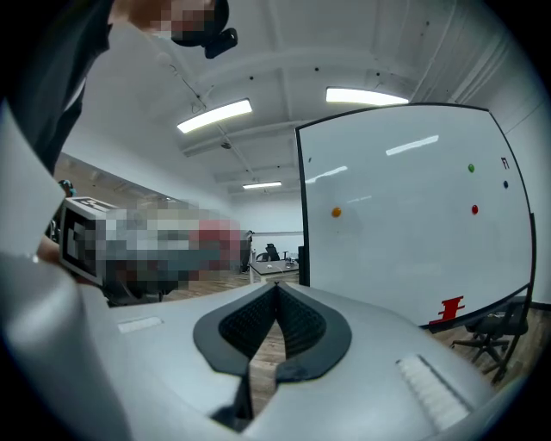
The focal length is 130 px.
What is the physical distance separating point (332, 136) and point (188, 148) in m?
3.704

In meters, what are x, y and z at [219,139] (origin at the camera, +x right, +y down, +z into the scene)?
(-1.310, -1.851, 2.633)

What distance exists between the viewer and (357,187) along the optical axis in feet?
1.381

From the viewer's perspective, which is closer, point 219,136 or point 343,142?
point 343,142

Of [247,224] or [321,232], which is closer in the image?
[321,232]

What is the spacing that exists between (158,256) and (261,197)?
527.8cm

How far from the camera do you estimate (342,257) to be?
1.389 feet

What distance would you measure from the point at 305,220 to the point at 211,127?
3138 millimetres

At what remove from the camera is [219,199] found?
471.2cm

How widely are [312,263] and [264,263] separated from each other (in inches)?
73.54

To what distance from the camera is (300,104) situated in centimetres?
202.7

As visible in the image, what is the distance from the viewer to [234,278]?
357.9cm

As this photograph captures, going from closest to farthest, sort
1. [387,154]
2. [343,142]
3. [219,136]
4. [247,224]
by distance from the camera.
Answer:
1. [387,154]
2. [343,142]
3. [219,136]
4. [247,224]

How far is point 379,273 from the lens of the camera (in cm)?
35.0

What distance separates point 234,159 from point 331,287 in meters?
3.993

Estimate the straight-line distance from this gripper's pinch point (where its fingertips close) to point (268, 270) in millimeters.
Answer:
1825

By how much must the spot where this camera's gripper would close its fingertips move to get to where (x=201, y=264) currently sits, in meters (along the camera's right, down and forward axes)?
(-0.083, 0.003, 0.034)

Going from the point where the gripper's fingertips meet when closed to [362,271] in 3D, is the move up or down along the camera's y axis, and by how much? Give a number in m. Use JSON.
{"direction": "down", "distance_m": 0.129}

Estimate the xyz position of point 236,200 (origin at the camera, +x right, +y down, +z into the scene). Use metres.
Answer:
(-1.725, -0.813, 5.497)

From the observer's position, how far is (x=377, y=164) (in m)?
0.387

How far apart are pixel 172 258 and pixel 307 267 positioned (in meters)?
0.458

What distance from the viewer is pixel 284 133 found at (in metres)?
2.549

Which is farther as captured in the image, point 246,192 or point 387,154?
point 246,192

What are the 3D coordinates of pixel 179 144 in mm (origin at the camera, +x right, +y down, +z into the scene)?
(-2498, -1937, 2634)

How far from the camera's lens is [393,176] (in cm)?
35.4

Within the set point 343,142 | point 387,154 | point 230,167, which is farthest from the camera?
point 230,167

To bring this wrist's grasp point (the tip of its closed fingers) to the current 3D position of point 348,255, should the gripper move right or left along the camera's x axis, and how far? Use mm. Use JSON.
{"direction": "right", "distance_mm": 262}
